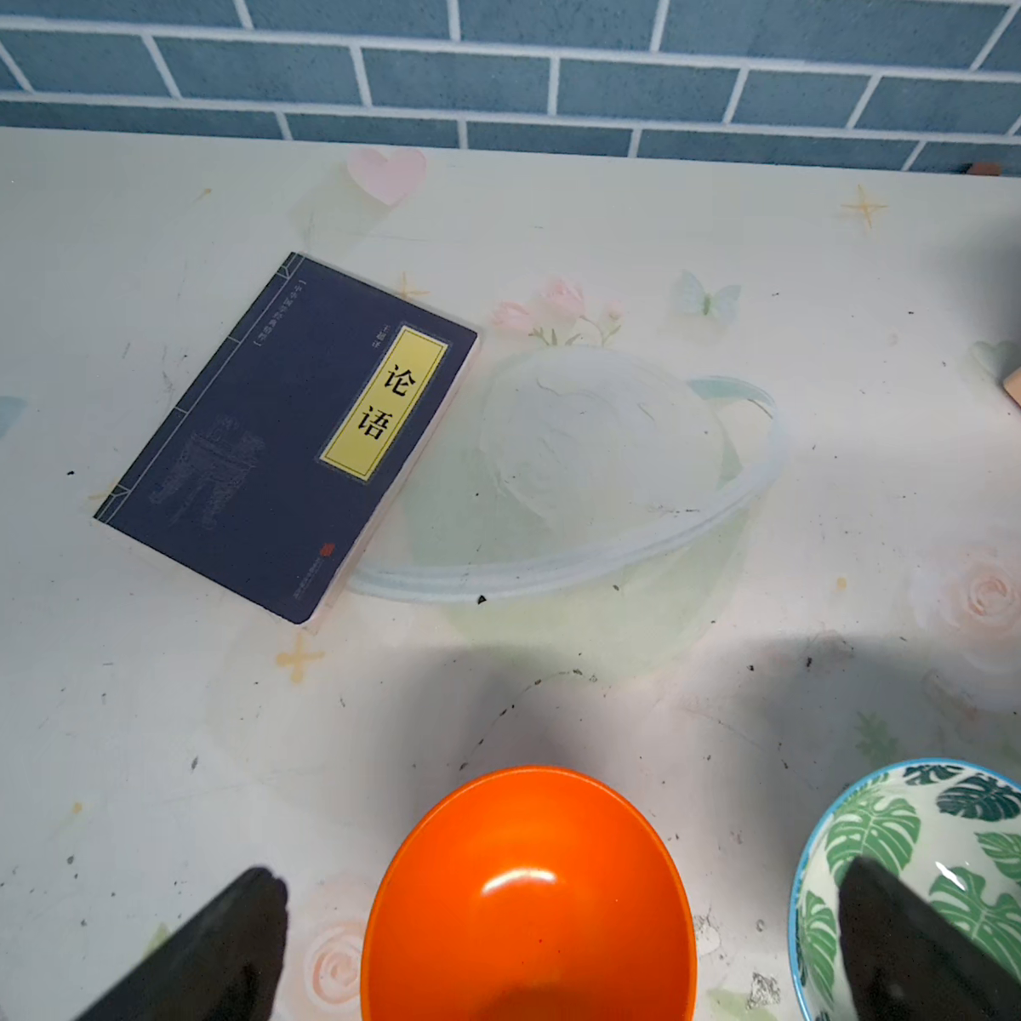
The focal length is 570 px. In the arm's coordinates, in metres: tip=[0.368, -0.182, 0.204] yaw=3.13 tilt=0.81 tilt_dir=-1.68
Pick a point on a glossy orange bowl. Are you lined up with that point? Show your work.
Glossy orange bowl: at (528, 920)
Spot straight below the gripper: (524, 799)
Gap right in the picture ≈ 0.005 m
Gap up in the picture ≈ -0.047 m
Picture right, in the arm's axes = (cos(yaw), sin(yaw)) = (cos(3.13), sin(3.13)) = (-1.000, 0.012)
Picture up, in the arm's axes = (-sin(yaw), cos(yaw)) = (-0.012, -1.000)
Move = gap right · picture right + gap up · picture up = 0.005 · (-1.000, 0.012) + (-0.047) · (-0.012, -1.000) = (-0.004, 0.047) m
New position = tip + move = (0.368, -0.182) + (-0.004, 0.047) = (0.364, -0.135) m
Distance to move = √((-0.004)² + 0.047²) = 0.047 m
Lined up (within 0.02 m)? 0.047 ≥ 0.02, so no
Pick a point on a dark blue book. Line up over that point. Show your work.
Dark blue book: at (267, 470)
Spot straight below the gripper: (524, 799)
Gap right in the picture ≈ -0.137 m
Gap up in the picture ≈ 0.149 m
Picture right, in the arm's axes = (cos(yaw), sin(yaw)) = (cos(3.13), sin(3.13)) = (-1.000, 0.012)
Picture up, in the arm's axes = (-sin(yaw), cos(yaw)) = (-0.012, -1.000)
Move = gap right · picture right + gap up · picture up = -0.137 · (-1.000, 0.012) + 0.149 · (-0.012, -1.000) = (0.135, -0.151) m
New position = tip + move = (0.368, -0.182) + (0.135, -0.151) = (0.503, -0.333) m
Distance to move = √(0.135² + (-0.151)²) = 0.203 m
Lined up before moving (within 0.02 m)? 0.203 ≥ 0.02, so no
